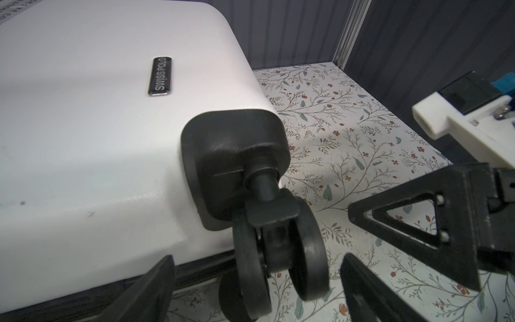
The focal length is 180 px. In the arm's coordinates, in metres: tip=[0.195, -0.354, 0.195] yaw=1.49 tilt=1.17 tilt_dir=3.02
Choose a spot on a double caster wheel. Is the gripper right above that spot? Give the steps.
Double caster wheel: at (278, 245)
Going straight down, the gripper lands at: (256, 265)
Offset right in the image ≈ 0.012 m
Offset up in the image ≈ 0.010 m
Image right, in the arm's axes = (cos(yaw), sin(yaw)) = (cos(1.49), sin(1.49)) = (0.081, 0.997)
Image up, in the arm's axes = (-sin(yaw), cos(yaw)) = (-0.997, 0.081)
Move = offset right · image right + offset up · image up = 0.012 · (0.081, 0.997) + 0.010 · (-0.997, 0.081) = (-0.009, 0.013) m
Goal = tip + move = (0.195, -0.354) + (-0.009, 0.013) = (0.186, -0.341) m
Distance to move = √((-0.009)² + 0.013²) = 0.016 m
Lined up (within 0.02 m)? 0.016 < 0.02, so yes
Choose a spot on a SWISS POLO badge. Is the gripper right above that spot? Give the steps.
SWISS POLO badge: at (160, 76)
Going straight down, the gripper lands at: (256, 265)
Offset right in the image ≈ -0.076 m
Offset up in the image ≈ 0.114 m
Image right, in the arm's axes = (cos(yaw), sin(yaw)) = (cos(1.49), sin(1.49)) = (0.081, 0.997)
Image up, in the arm's axes = (-sin(yaw), cos(yaw)) = (-0.997, 0.081)
Move = offset right · image right + offset up · image up = -0.076 · (0.081, 0.997) + 0.114 · (-0.997, 0.081) = (-0.120, -0.067) m
Goal = tip + move = (0.195, -0.354) + (-0.120, -0.067) = (0.075, -0.421) m
Distance to move = √((-0.120)² + (-0.067)²) = 0.137 m
Lined up (within 0.02 m)? 0.137 ≥ 0.02, so no
